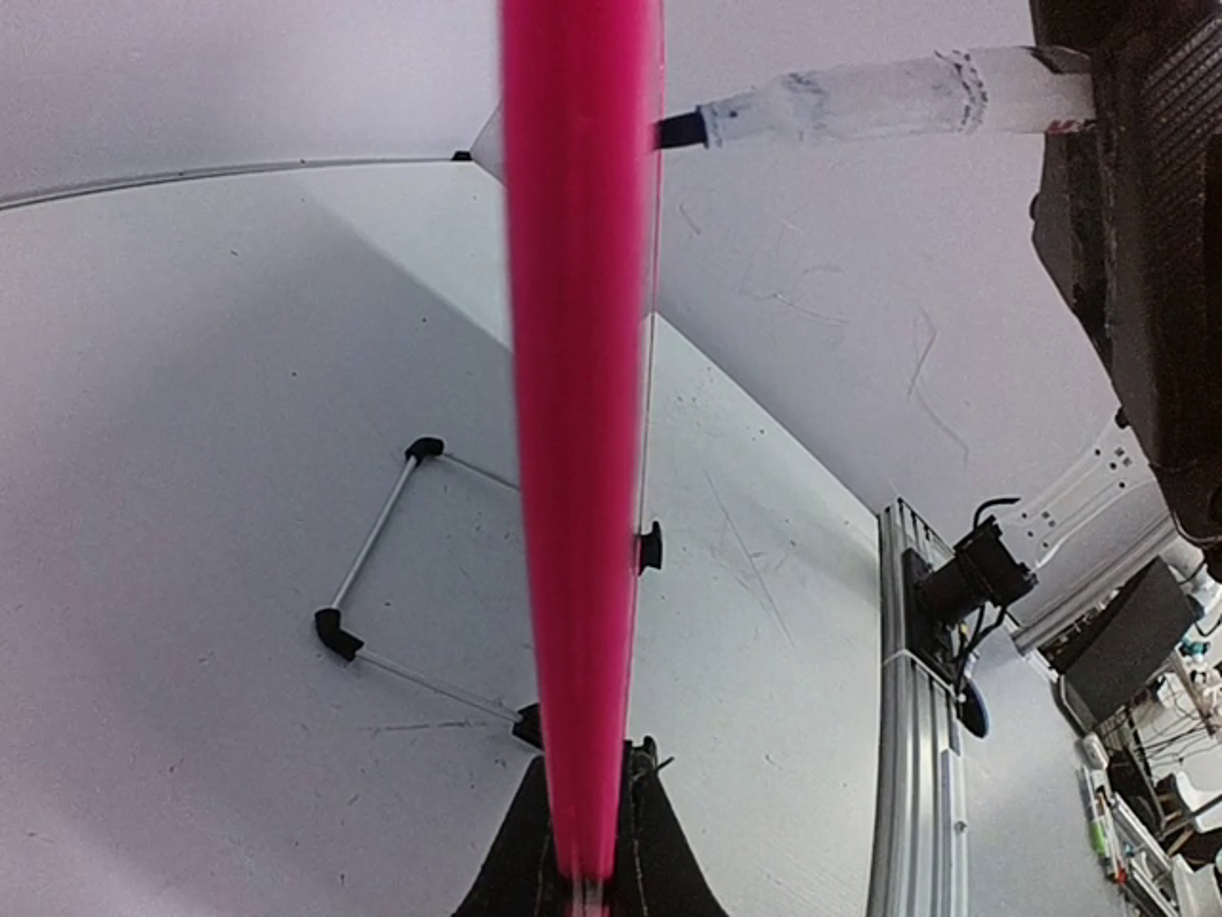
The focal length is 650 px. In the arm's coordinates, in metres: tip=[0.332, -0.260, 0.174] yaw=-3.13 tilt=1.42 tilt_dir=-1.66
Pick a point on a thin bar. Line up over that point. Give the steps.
Thin bar: pixel (413, 463)
Going straight down, the gripper lands: below the picture
Error right in the picture ≈ -0.018 m
Error up in the picture ≈ 0.257 m
Picture right, in the arm's axes = (cos(yaw), sin(yaw)) = (cos(-3.13), sin(-3.13)) = (-1.000, -0.012)
Picture up, in the arm's axes = (-sin(yaw), cos(yaw)) = (0.012, -1.000)
Move = error right * picture right + error up * picture up = -0.018 * (-1.000, -0.012) + 0.257 * (0.012, -1.000) = (0.021, -0.257) m
New position = tip + move = (0.332, -0.260) + (0.021, -0.257) = (0.353, -0.517) m
Distance to move = sqrt(0.021^2 + (-0.257)^2) = 0.258 m
Lined up to begin with (within 0.02 m)? 0.258 >= 0.02, so no
